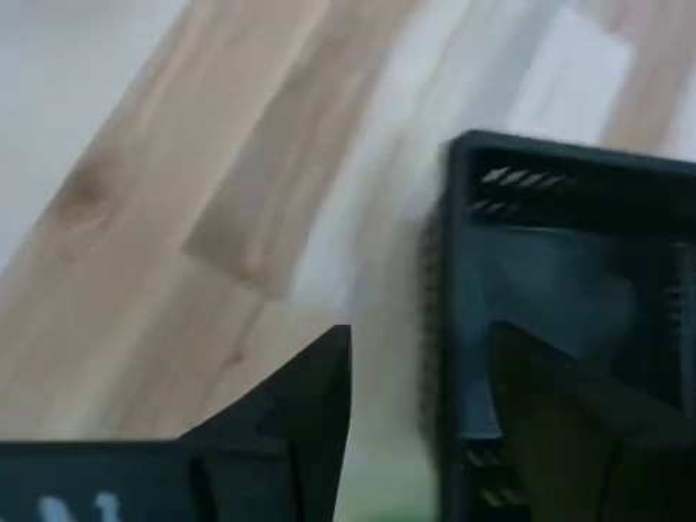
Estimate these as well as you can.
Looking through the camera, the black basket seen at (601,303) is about 19.7 centimetres away.
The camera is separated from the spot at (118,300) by 15.8 centimetres.
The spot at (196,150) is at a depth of 16.9 centimetres.
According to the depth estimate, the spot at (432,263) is 18.4 centimetres from the camera.
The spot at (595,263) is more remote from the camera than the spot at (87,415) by 4.5 centimetres.
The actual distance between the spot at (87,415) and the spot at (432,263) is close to 13.0 centimetres.
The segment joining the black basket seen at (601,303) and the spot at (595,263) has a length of 1.8 centimetres.
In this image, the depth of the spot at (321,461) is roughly 7.0 centimetres.
